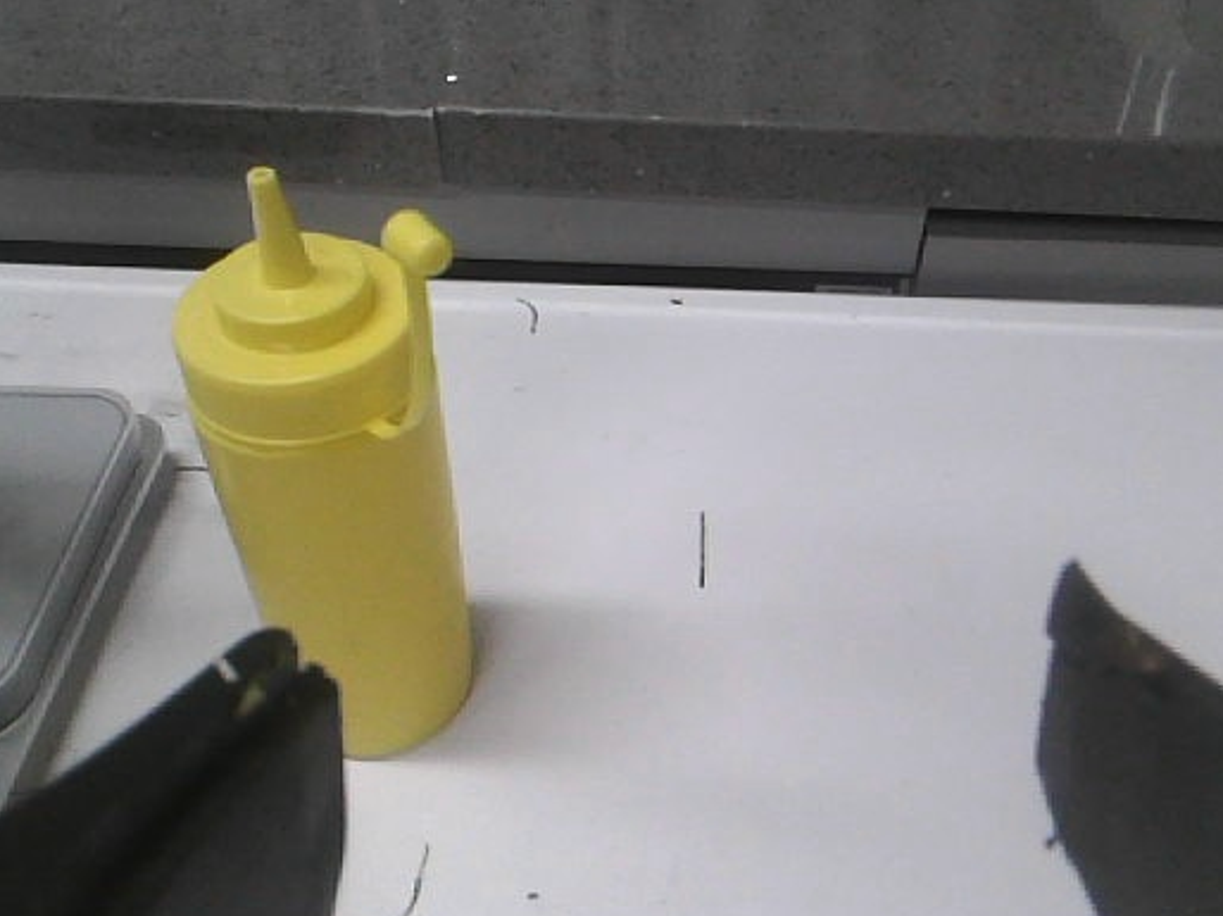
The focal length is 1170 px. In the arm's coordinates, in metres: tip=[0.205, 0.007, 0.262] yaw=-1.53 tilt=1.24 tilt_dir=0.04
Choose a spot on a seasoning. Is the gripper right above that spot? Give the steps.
Seasoning: at (331, 496)
Going straight down, the gripper lands: below the picture
Offset right in the picture ≈ -0.086 m
Offset up in the picture ≈ 0.140 m
Picture right, in the arm's axes = (cos(yaw), sin(yaw)) = (cos(-1.53), sin(-1.53)) = (0.041, -0.999)
Picture up, in the arm's axes = (-sin(yaw), cos(yaw)) = (0.999, 0.041)
Move = offset right × picture right + offset up × picture up = -0.086 × (0.041, -0.999) + 0.140 × (0.999, 0.041) = (0.136, 0.092) m
New position = tip + move = (0.205, 0.007) + (0.136, 0.092) = (0.341, 0.099) m
Length of the move = √(0.136² + 0.092²) = 0.164 m
Lined up (within 0.02 m)? 0.164 ≥ 0.02, so no
